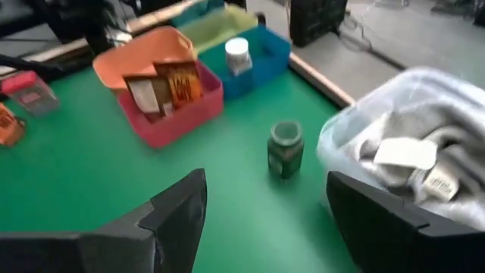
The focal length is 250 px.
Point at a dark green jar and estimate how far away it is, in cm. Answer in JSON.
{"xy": [285, 141], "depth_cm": 33.2}
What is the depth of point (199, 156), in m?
0.460
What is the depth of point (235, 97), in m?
0.533
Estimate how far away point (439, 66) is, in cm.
178.4
